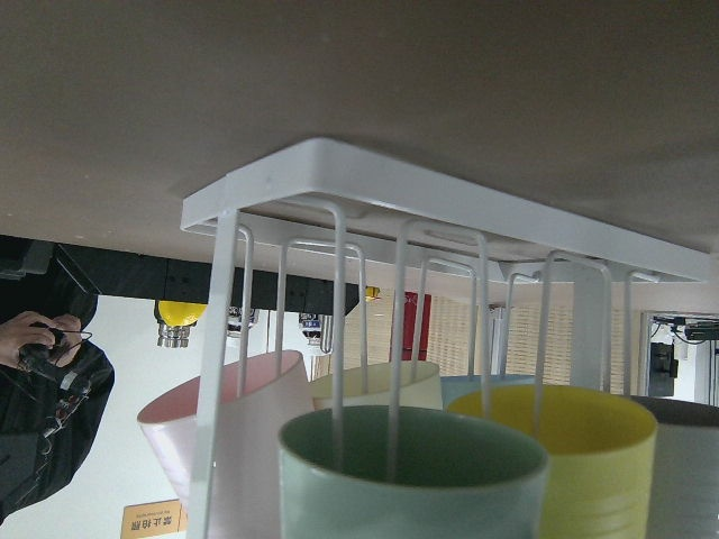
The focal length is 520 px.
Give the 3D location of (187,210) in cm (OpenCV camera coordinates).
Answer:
(-7.7, -2.8, 23.3)

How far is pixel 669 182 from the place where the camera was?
0.490ft

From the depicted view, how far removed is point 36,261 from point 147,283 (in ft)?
0.355

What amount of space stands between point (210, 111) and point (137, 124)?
0.027m

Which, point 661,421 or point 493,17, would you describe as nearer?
point 493,17

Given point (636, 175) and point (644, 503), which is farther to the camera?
point (644, 503)

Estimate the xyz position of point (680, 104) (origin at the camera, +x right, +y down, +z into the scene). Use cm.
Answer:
(6.2, -3.3, 10.1)

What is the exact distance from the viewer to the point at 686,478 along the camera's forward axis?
0.658 feet

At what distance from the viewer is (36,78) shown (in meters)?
0.117

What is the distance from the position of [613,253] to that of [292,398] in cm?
14.4

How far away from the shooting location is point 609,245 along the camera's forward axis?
20.9 cm

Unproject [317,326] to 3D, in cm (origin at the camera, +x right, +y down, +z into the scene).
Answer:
(-6.6, 8.3, 80.9)

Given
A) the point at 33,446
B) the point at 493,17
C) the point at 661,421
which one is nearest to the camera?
the point at 493,17

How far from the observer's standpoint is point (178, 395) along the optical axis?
24.1cm

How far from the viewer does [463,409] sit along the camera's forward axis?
0.217m

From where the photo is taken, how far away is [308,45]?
3.60 inches

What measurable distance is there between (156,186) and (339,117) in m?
0.125

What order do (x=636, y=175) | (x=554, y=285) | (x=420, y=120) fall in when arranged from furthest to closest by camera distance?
(x=554, y=285), (x=636, y=175), (x=420, y=120)

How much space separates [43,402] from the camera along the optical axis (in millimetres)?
1372

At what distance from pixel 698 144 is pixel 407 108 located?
6.8 centimetres

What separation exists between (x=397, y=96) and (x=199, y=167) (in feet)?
0.317

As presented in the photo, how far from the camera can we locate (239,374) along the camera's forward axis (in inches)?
8.87

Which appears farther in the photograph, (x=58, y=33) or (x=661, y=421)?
(x=661, y=421)
